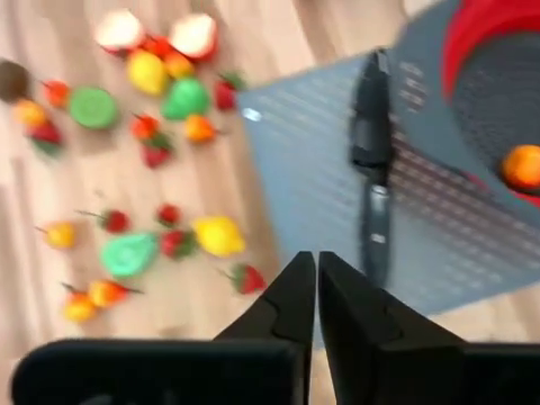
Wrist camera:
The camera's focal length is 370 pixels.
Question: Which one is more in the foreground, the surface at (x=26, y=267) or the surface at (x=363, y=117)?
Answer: Looks like the surface at (x=363, y=117).

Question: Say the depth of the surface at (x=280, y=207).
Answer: Maybe 292 mm.

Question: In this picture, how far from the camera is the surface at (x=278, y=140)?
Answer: The depth is 300 mm.

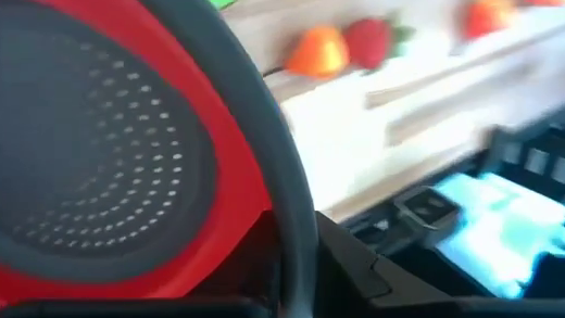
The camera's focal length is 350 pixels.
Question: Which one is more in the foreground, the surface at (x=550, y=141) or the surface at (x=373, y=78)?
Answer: Looks like the surface at (x=373, y=78).

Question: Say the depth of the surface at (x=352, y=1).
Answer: Maybe 228 mm.

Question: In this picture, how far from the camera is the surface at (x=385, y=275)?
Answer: The depth is 67 mm.

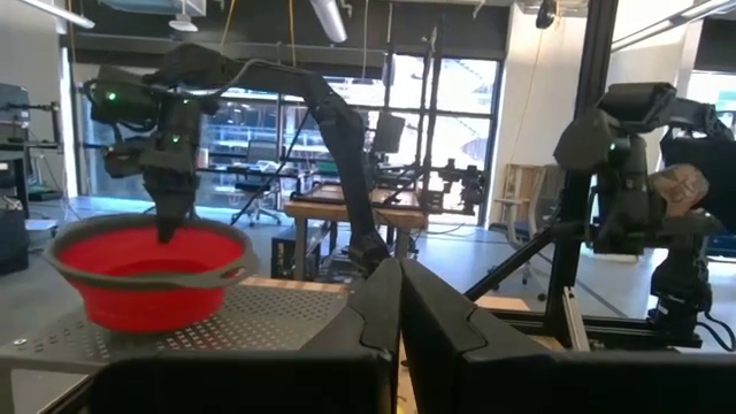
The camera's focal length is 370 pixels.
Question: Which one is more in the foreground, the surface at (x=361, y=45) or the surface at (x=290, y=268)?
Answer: Looks like the surface at (x=290, y=268).

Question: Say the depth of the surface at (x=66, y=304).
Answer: Maybe 2355 mm.

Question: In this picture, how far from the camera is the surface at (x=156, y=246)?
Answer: The depth is 492 mm.

